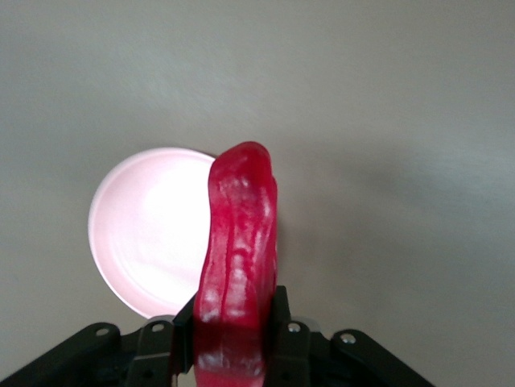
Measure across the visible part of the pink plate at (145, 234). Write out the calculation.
True size ≈ 18.6 cm
Edges: (142, 316), (153, 149)
Size in the image = √((153 − 142)² + (316 − 149)²) = 167 px
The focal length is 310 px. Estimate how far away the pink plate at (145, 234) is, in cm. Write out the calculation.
Distance = focal length × true size / size in the image = 310 × 18.6 / 167 = 34.5 cm
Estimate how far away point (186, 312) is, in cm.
13.1
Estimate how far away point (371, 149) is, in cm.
31.2
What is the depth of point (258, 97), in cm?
31.2
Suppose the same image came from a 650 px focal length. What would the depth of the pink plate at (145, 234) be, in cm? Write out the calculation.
Distance = focal length × true size / size in the image = 650 × 18.6 / 167 = 72.4 cm
